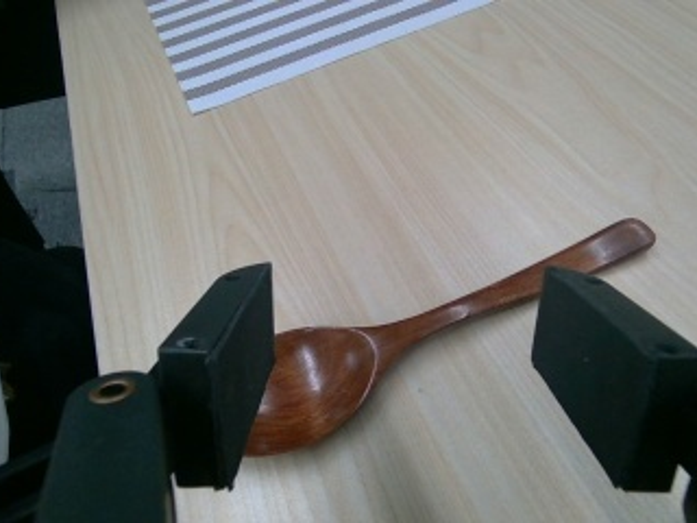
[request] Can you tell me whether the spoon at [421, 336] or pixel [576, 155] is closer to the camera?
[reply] The spoon at [421, 336].
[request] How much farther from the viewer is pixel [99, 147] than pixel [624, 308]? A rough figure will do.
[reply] 7 inches.
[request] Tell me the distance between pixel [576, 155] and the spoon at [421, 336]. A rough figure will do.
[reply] 5 inches.
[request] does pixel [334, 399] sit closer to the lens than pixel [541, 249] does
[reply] Yep.
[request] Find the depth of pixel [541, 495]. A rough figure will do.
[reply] 6 inches.
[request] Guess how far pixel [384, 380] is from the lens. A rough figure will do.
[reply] 7 inches.
